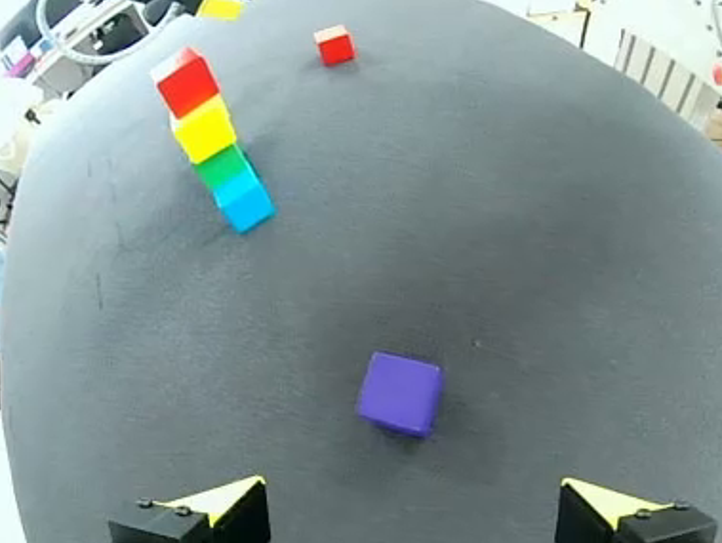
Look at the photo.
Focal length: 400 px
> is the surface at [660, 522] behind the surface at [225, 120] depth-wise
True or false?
False.
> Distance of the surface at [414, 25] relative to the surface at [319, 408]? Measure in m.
Roughly 0.40 metres.
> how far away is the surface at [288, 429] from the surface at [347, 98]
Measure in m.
Roughly 0.27 metres.
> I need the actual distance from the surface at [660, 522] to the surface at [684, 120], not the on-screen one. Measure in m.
Roughly 0.35 metres.
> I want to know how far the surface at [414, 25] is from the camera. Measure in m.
Roughly 0.38 metres.
